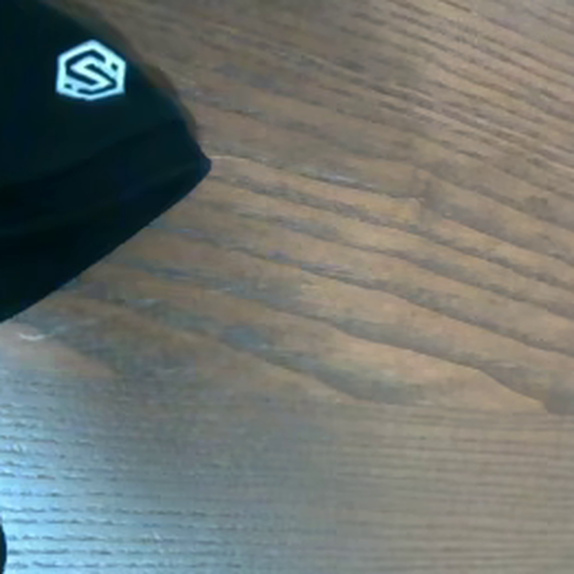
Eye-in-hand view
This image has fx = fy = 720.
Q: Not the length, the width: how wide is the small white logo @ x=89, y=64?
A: about 0.017 metres
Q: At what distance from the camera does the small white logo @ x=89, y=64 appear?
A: about 0.190 metres
